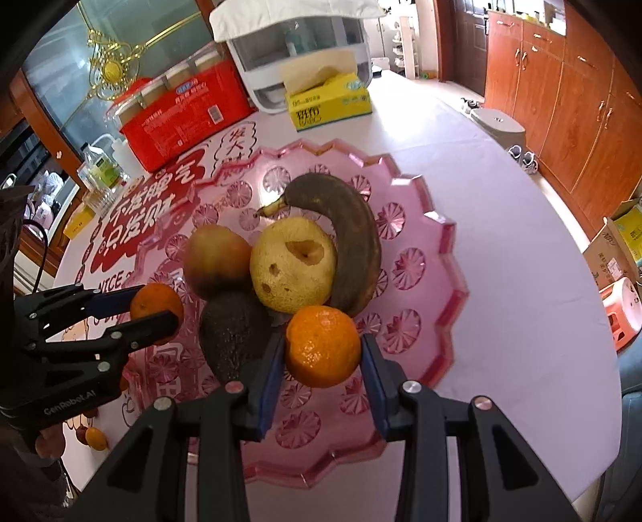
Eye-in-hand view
[INFO] depth reading for the surface at <362, 137>: 31 cm
[INFO] the red packet at <188, 117> behind the yellow pitted pear at <289, 264> (depth): 23 cm
[INFO] the dark avocado at <233, 336> camera range: 15 cm
[INFO] the brownish round fruit at <216, 260>/the yellow tissue box at <328, 102> closer to camera: the brownish round fruit
[INFO] nearer item, the surface at <284, 284> vs the surface at <358, 453>: the surface at <358, 453>
